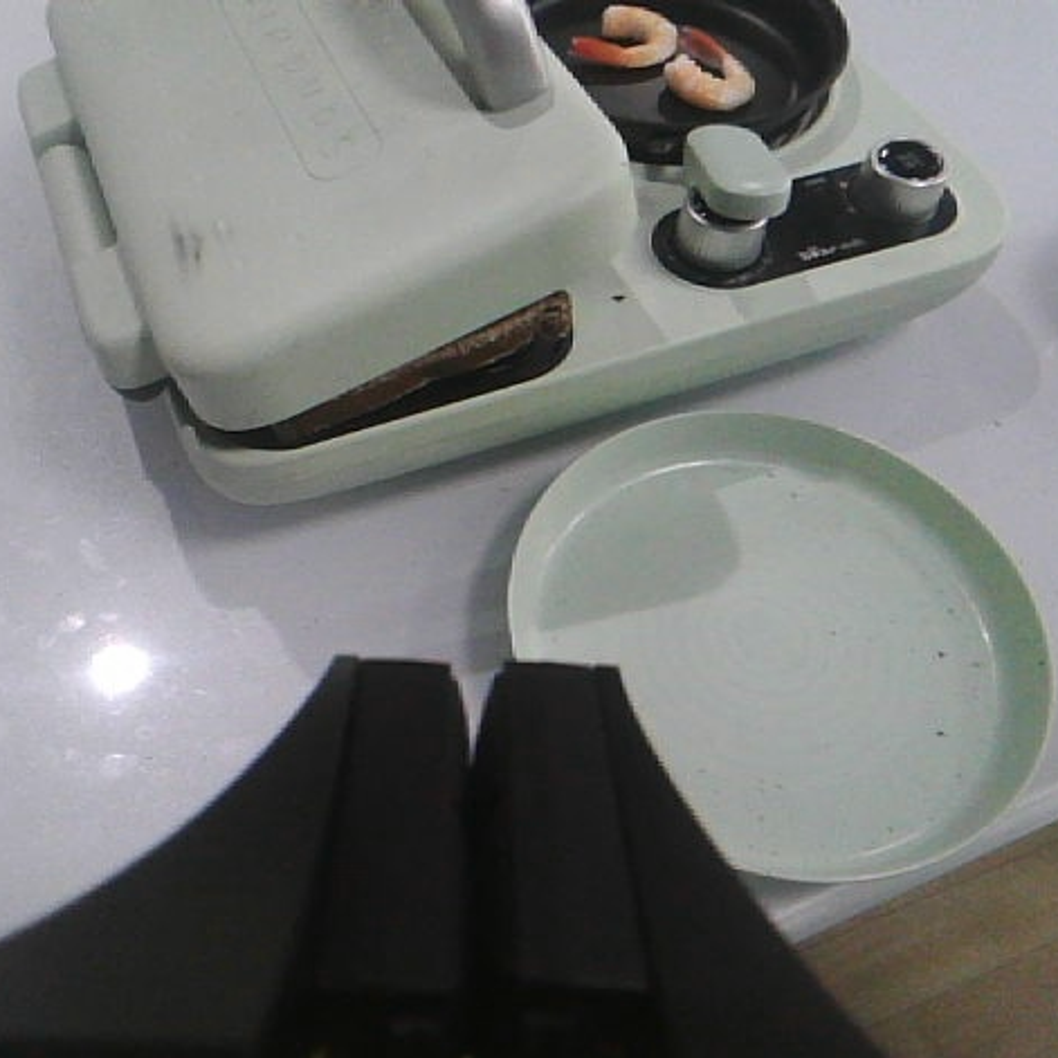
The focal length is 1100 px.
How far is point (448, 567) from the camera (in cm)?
41.4
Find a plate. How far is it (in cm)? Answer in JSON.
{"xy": [823, 639], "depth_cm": 39.4}
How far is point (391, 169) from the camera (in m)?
0.36
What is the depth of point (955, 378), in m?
0.48
